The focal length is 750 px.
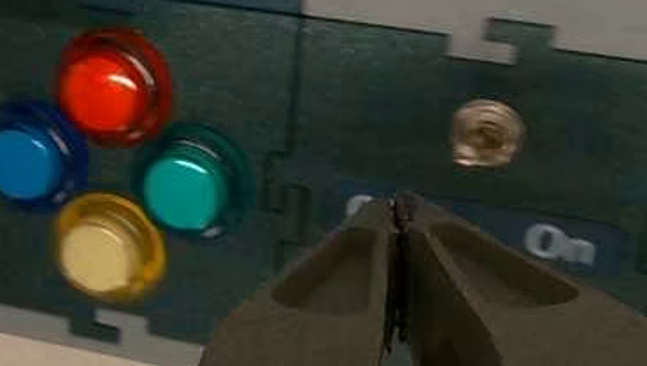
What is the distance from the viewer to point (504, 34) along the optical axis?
18.3 centimetres

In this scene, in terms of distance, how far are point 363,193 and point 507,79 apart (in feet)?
0.162

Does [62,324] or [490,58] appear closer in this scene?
[490,58]

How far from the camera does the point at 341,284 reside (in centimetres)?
9.7

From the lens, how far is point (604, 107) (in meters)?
0.184

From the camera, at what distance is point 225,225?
21.4 centimetres

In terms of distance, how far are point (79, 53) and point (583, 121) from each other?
13.5 cm

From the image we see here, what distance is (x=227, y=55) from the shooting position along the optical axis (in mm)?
200

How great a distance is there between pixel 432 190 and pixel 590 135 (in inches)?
1.69

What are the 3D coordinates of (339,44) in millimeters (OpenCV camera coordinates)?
(4, -36, 192)

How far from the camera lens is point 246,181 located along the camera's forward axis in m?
0.210

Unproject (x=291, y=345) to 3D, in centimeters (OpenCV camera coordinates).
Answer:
(-0.3, 1.7, 8.1)

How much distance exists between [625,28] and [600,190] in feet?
0.138

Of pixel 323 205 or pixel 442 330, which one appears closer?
pixel 442 330

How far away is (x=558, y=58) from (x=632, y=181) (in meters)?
0.037

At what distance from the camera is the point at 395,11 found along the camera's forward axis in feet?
0.613

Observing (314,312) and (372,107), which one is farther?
(372,107)

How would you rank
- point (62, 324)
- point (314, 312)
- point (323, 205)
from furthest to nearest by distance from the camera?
point (62, 324) > point (323, 205) > point (314, 312)

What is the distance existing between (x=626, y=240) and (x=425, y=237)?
10.2 cm

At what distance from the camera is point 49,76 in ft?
0.699

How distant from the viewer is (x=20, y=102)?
0.217 meters

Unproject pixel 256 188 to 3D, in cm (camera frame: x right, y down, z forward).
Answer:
(-1.8, 0.1, 21.1)

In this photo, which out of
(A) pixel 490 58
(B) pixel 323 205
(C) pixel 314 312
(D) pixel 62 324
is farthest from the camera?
(D) pixel 62 324
